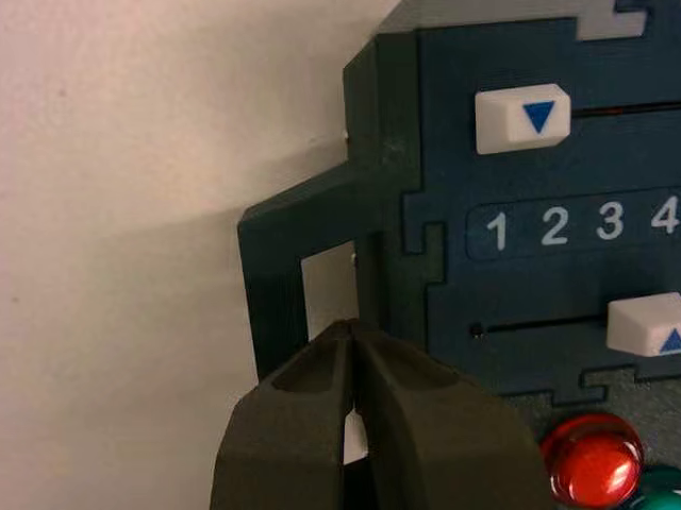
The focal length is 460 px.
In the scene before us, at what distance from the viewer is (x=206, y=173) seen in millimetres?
160

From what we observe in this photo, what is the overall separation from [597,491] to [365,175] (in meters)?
0.11

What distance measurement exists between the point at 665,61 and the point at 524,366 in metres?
0.08

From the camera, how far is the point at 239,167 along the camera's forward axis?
0.16 m

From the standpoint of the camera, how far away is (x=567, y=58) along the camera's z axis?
107 millimetres

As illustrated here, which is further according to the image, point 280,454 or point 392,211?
point 392,211

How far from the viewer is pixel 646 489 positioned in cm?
14.4

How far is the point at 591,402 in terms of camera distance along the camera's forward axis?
0.14 meters

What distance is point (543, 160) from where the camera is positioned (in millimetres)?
112

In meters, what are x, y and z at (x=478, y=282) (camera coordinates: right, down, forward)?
(0.035, 0.007, 0.120)

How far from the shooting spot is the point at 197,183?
0.16 meters

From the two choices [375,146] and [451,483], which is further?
[375,146]

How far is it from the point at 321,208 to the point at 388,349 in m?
0.04

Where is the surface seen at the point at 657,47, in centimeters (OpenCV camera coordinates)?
(7.1, -4.7, 10.7)

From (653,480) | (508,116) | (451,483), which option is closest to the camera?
(451,483)

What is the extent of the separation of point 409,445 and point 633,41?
0.332 feet

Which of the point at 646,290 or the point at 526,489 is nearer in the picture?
the point at 526,489

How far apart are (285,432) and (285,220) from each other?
0.188 ft

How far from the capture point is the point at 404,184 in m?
0.11

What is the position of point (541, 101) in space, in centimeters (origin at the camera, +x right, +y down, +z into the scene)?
(4.4, -3.4, 10.3)

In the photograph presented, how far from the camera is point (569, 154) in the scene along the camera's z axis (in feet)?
0.37

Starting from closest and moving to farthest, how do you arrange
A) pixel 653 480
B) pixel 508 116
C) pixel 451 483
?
pixel 451 483, pixel 508 116, pixel 653 480
